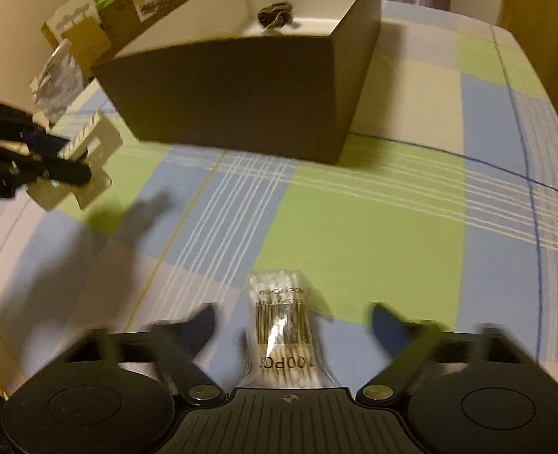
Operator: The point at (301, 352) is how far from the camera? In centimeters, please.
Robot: 12.6
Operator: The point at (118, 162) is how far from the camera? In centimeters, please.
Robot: 30.4
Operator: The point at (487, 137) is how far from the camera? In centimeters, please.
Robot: 23.8
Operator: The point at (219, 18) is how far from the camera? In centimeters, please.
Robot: 37.8
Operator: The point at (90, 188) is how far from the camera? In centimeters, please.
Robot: 20.0
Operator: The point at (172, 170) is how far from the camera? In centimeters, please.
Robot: 27.8
